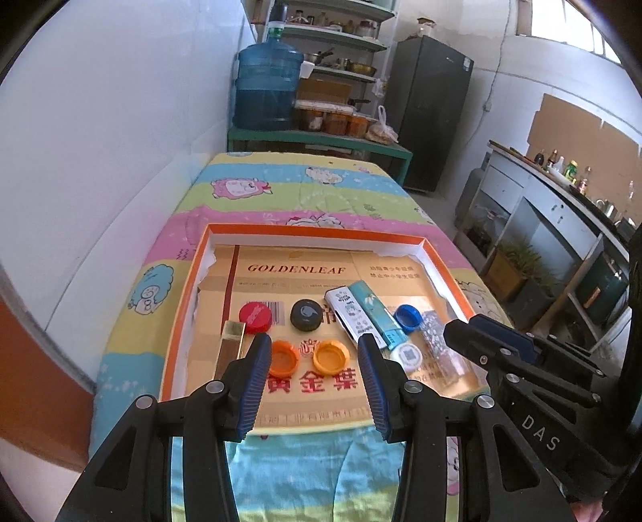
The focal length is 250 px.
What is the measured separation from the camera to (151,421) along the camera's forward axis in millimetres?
54

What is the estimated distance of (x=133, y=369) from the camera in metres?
0.16

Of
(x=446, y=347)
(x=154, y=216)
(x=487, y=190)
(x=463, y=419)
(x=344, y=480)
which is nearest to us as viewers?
(x=463, y=419)

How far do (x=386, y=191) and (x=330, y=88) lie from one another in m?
0.73

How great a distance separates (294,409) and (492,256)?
144.4 cm

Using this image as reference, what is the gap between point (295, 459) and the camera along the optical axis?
5.58 inches

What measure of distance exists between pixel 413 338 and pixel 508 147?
2.11 m

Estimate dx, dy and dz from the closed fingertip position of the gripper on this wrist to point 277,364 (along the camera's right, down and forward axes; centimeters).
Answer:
(-3.2, 4.0, 6.5)

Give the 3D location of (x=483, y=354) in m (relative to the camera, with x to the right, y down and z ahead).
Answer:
(0.092, 0.043, 0.108)

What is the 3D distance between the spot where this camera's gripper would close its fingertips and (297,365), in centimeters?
7.5

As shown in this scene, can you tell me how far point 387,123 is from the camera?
5.935 ft

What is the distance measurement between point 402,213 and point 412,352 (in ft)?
1.10

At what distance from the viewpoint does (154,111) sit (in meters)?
0.23

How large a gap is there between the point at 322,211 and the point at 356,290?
0.648ft

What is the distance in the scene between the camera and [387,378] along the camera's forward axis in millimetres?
85

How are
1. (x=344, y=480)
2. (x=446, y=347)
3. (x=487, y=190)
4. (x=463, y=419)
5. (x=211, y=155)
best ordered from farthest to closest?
(x=487, y=190) > (x=211, y=155) > (x=446, y=347) > (x=344, y=480) > (x=463, y=419)

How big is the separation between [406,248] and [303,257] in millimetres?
152

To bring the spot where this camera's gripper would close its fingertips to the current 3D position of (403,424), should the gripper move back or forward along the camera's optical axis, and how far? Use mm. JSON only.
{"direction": "back", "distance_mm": 67}

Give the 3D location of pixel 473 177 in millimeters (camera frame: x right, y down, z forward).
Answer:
(1169, -726, 1465)

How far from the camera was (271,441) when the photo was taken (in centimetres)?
14.9

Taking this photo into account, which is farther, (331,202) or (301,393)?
(331,202)

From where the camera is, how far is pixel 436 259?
31.1cm

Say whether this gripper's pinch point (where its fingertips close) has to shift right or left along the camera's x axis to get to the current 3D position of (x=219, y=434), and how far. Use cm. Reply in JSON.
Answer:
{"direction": "left", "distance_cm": 2.9}

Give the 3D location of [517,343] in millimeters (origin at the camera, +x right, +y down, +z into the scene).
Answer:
(129, 44, 115)

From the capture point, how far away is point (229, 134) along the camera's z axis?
2.712 ft

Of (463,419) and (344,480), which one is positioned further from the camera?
(344,480)
